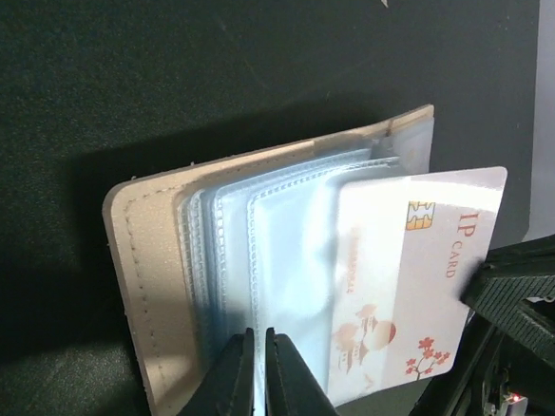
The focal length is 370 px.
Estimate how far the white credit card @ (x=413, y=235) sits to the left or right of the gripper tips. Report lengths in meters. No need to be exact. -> 0.05 m right
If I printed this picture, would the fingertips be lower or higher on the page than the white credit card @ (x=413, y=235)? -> lower
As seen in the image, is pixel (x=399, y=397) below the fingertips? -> yes
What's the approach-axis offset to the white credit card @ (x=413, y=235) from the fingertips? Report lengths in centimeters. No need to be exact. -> approx. 3 cm
